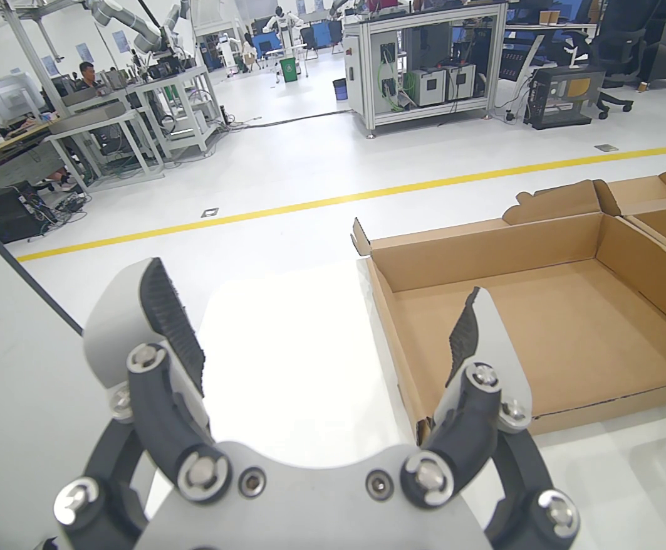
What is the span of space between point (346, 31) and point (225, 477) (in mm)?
3527

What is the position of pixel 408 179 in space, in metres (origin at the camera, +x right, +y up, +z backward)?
(0.541, 0.681, -2.165)

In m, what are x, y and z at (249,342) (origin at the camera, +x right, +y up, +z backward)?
(-0.108, -0.088, -0.383)

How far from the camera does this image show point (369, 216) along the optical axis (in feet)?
6.160

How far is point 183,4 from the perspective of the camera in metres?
3.271

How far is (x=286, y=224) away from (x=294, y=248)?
26.8 cm

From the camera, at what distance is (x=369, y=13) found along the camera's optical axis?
2.520m

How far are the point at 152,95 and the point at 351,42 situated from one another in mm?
2225

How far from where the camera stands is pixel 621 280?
0.377 m

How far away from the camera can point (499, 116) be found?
9.479ft

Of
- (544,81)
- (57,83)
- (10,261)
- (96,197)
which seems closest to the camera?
(10,261)

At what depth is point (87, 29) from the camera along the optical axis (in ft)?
11.698

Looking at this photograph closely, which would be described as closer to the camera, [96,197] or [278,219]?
[278,219]

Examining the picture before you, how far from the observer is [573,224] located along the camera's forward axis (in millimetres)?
394

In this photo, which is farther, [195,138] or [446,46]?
[195,138]

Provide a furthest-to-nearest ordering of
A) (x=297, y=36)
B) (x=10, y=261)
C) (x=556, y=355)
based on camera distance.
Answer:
(x=297, y=36) > (x=10, y=261) > (x=556, y=355)

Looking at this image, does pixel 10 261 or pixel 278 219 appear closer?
pixel 10 261

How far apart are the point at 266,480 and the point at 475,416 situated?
50mm

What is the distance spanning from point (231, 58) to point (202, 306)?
6.321 m

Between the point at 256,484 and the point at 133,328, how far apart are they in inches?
2.04

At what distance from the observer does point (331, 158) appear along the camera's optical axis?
2.644 metres

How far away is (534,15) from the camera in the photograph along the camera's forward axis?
2.338 m

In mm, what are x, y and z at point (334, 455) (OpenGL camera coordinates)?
(1, -168, -275)
